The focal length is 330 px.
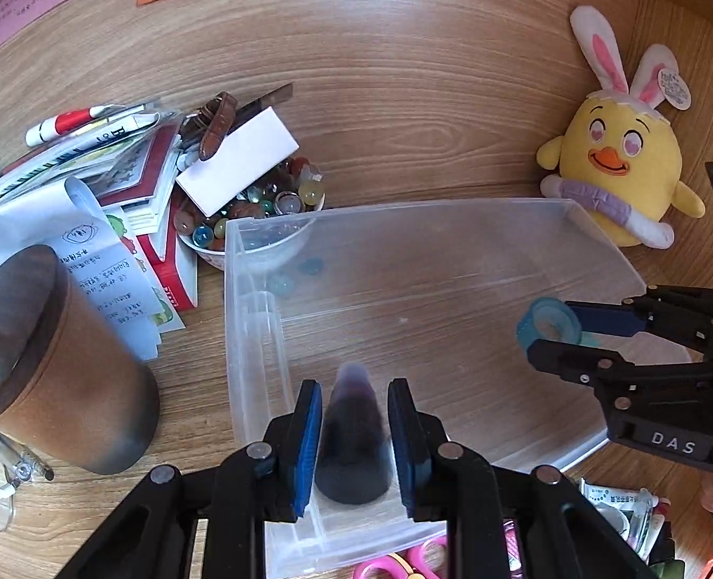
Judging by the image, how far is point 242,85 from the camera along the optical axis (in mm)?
198

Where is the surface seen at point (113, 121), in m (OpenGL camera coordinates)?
(-0.118, 0.085, -0.110)

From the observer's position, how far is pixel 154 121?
0.12 meters

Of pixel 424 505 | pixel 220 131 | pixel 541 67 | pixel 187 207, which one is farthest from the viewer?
pixel 541 67

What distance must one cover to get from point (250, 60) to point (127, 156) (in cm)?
11.9

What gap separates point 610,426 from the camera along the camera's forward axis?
3.61 inches

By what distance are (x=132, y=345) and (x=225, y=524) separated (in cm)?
19.2

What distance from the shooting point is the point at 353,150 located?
27.3cm

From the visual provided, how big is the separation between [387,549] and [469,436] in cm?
11.1

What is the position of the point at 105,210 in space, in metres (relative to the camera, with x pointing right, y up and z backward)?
(-0.122, 0.041, -0.120)

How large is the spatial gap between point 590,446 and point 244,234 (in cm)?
19.6

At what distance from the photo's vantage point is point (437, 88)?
24.8cm

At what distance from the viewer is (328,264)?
0.21m

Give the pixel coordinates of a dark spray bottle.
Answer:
[353,442]

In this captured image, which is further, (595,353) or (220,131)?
(220,131)

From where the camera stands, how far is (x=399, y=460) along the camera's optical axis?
8.0 cm

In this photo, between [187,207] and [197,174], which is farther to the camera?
[187,207]

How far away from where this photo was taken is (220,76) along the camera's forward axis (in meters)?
0.19
